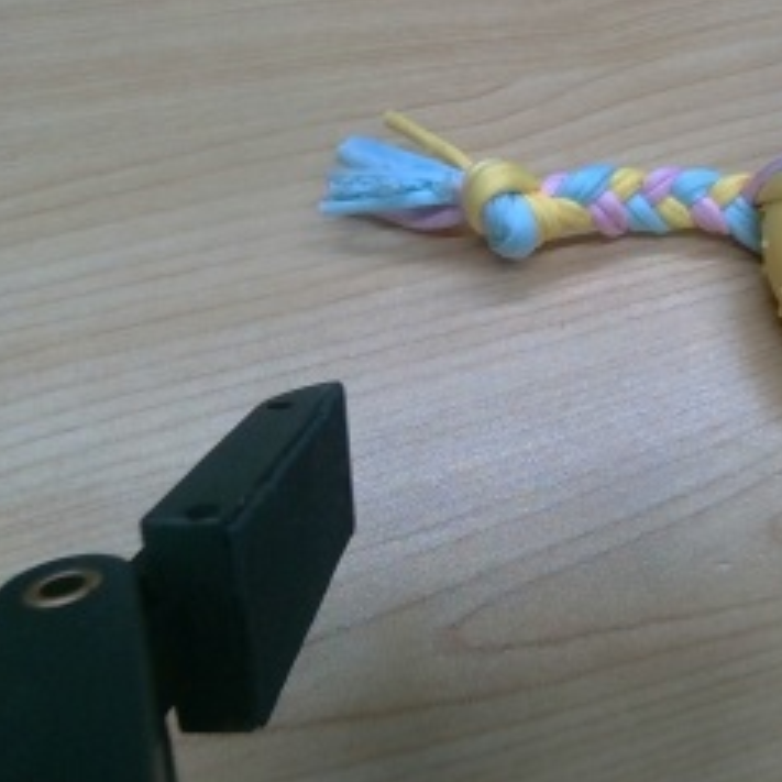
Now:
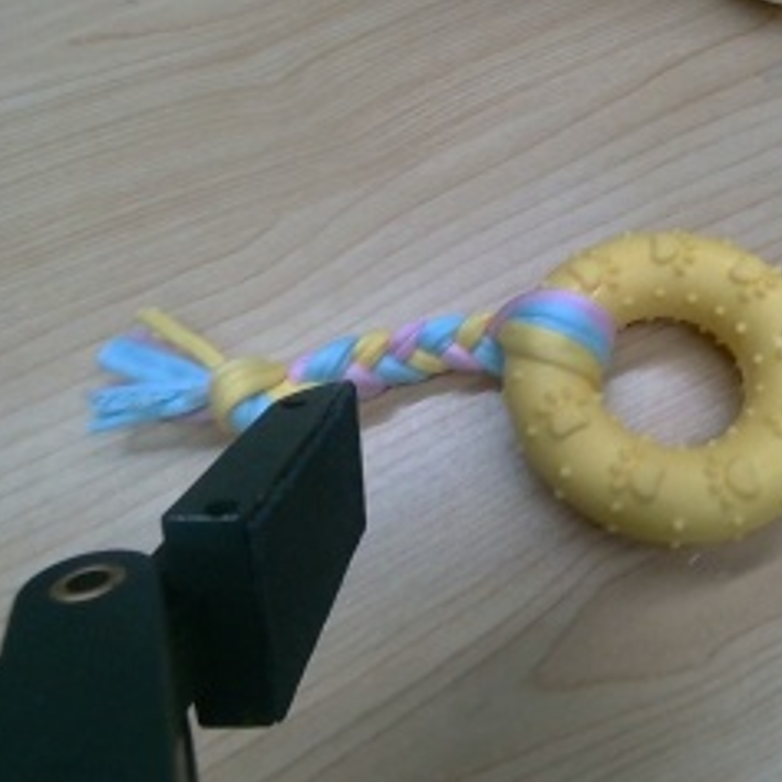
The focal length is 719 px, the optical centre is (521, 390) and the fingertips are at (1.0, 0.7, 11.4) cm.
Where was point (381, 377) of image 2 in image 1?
[629, 214]
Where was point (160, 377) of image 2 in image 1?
[407, 169]
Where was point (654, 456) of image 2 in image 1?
out of view
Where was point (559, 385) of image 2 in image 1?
out of view
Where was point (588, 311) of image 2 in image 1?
out of view
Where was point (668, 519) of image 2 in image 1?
out of view
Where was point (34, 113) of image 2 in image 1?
out of view
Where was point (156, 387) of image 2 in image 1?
[405, 174]
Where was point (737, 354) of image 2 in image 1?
out of view
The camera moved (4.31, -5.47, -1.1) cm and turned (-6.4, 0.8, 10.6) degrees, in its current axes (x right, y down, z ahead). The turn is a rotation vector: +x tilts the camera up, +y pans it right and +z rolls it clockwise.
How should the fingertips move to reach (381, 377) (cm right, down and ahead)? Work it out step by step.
Same point in image 1: (629, 214)
Lens distortion: small
Without the rotation = (629, 214) rotated by (6.4, -0.8, -10.6) degrees = (580, 110)
Disparity in y = 110 − 377 = -267 px
Pixels from centre = 110 − 390 = -280 px
Depth = (focal length × move down − pixels from centre × move ahead) / disparity = (719 × (-5.47) − (-280) × (-1.1)) / (-267) = (-3932.93 − 308) / (-267) = -4240.93 / (-267) = 15.9 cm
Right of the camera = (x − centre x) × depth / focal length = (381 − 521) × 15.9 / 719 = -3.1 cm
Down from the camera = (y − centre y) × depth / focal length = (377 − 390) × 15.9 / 719 = -0.3 cm
Offset = (right, down, depth) − fingertips = (-3.1, -0.3, 15.9) − (1.0, 0.7, 11.4) = (-4.1, -1.0, 4.5) cm
Is that point where the fingertips would close? no
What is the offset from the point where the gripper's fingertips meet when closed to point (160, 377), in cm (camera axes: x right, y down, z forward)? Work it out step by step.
Same point in image 1: (407, 169)
Lens distortion: small
Without the rotation = (407, 169) rotated by (6.4, -0.8, -10.6) degrees = (344, 105)
Disparity in y = 105 − 377 = -272 px
Pixels from centre = 105 − 390 = -285 px
Depth = (focal length × move down − pixels from centre × move ahead) / disparity = (719 × (-5.47) − (-285) × (-1.1)) / (-272) = (-3932.93 − 313.5) / (-272) = -4246.43 / (-272) = 15.6 cm
Right of the camera = (x − centre x) × depth / focal length = (160 − 521) × 15.6 / 719 = -7.8 cm
Down from the camera = (y − centre y) × depth / focal length = (377 − 390) × 15.6 / 719 = -0.3 cm
Offset = (right, down, depth) − fingertips = (-7.8, -0.3, 15.6) − (1.0, 0.7, 11.4) = (-8.8, -1.0, 4.2) cm
Is that point where the fingertips would close? no
